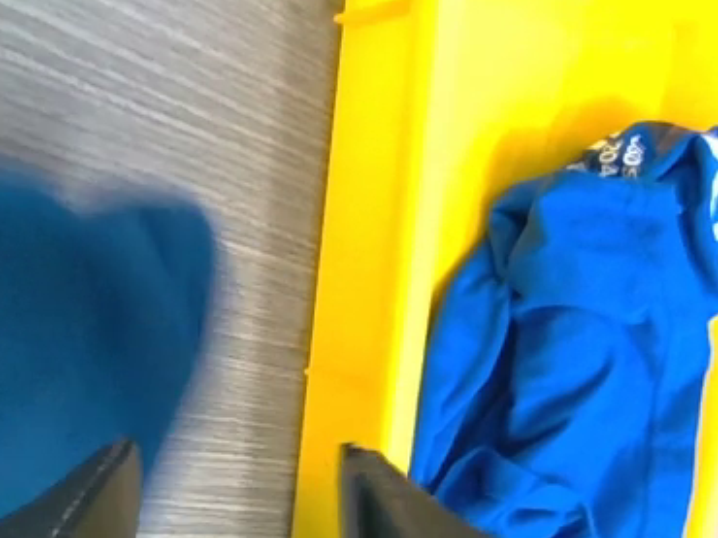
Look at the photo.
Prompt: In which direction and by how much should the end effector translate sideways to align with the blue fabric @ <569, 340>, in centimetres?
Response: right 13.1 cm

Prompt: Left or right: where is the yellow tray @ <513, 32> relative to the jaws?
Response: right

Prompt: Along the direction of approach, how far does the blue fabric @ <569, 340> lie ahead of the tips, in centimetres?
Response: approx. 12.7 cm

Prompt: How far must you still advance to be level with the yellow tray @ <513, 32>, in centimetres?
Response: approx. 23.4 cm

